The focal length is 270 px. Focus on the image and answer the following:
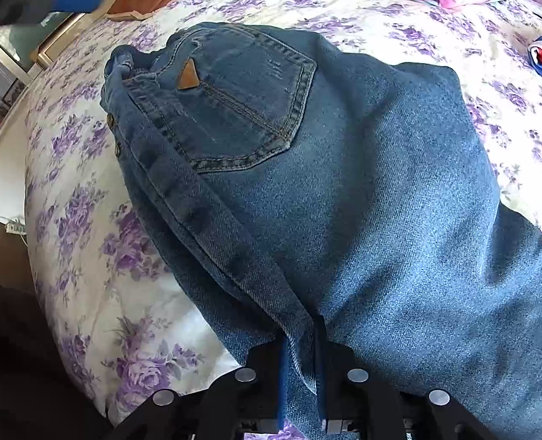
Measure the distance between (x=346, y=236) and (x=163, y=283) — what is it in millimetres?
106

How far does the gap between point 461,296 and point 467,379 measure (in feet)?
0.142

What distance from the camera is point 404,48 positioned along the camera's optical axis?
0.583 feet

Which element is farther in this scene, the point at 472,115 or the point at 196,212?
the point at 472,115

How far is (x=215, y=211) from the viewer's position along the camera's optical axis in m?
0.113

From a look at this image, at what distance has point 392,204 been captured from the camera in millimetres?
98

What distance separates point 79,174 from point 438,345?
0.314 metres

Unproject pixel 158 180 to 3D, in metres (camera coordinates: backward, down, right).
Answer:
(-0.120, -0.020, -0.054)

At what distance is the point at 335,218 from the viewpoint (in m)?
0.109

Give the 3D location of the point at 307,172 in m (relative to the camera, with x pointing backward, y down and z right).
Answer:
(-0.119, -0.022, 0.016)

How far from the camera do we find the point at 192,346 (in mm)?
134

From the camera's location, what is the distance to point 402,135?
0.103 metres

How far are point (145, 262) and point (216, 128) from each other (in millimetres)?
89

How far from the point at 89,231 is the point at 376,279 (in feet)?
0.673

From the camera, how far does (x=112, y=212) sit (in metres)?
0.175

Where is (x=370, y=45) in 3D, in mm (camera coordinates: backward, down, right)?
(-184, -156, 79)

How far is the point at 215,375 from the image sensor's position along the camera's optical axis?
0.415 ft

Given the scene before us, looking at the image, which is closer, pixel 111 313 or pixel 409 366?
pixel 409 366

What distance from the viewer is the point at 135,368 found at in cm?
13.0

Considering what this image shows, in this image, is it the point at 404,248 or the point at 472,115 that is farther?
the point at 472,115

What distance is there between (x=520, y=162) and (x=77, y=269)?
344mm
